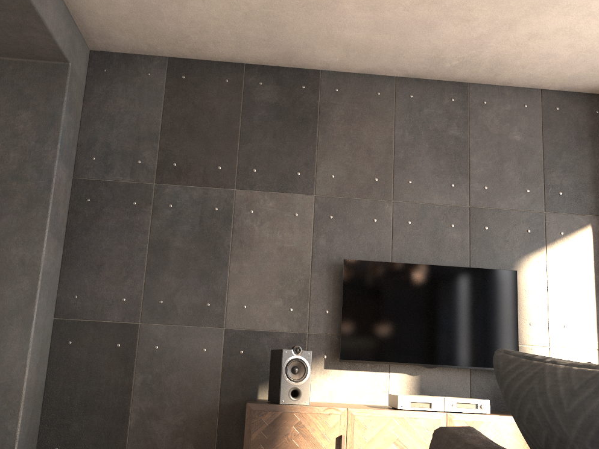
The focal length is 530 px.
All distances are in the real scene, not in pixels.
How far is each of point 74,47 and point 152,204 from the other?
1.20 meters

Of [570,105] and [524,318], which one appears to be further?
[570,105]

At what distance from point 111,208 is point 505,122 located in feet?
10.0

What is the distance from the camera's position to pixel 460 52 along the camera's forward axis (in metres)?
3.95

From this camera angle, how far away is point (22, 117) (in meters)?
3.67

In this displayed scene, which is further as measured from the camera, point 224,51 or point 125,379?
point 224,51

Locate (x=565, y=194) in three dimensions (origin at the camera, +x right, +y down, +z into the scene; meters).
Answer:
(2.03, -0.23, 4.12)

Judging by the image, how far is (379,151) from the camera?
4107 millimetres

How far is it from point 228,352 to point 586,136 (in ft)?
10.5

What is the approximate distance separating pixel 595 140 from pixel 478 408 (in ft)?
7.91

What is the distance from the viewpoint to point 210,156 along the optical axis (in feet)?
13.1

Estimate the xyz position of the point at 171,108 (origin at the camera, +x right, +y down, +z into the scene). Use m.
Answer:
(-0.96, -0.86, 4.08)

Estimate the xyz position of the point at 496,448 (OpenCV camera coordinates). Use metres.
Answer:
(0.21, 0.24, 0.56)

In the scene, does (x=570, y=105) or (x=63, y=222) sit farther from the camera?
(x=570, y=105)

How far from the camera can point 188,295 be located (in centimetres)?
371

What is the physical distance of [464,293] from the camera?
148 inches

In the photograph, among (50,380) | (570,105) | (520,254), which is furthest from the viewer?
(570,105)

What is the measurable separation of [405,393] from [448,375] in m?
0.34

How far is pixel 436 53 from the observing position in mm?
3973

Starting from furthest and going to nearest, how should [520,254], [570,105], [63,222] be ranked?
1. [570,105]
2. [520,254]
3. [63,222]

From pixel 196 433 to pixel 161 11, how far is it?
2.83m

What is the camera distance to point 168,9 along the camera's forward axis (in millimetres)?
3666

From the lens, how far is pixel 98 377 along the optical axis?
3.52 meters
